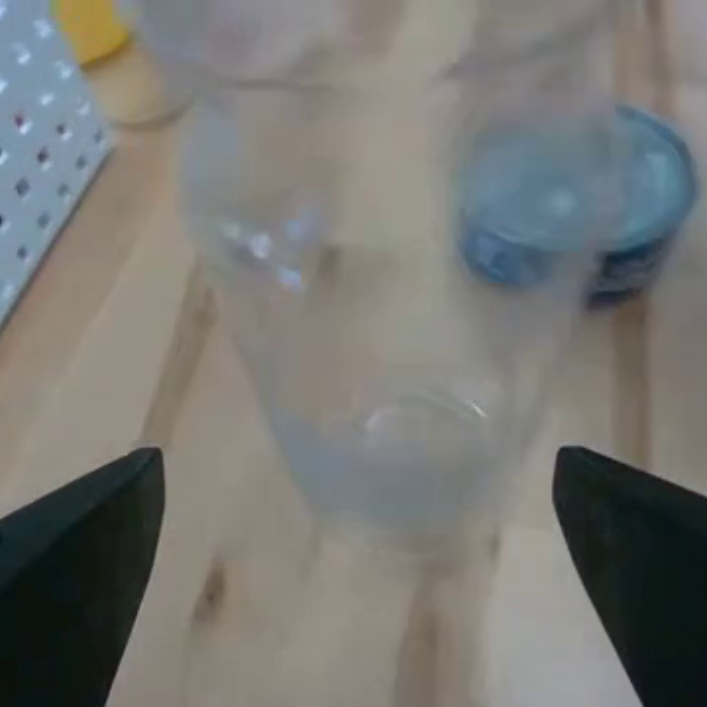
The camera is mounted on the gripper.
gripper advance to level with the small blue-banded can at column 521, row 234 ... 5.3 in
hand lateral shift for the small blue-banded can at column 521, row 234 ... Right 2.6 in
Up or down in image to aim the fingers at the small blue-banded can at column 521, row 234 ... Up
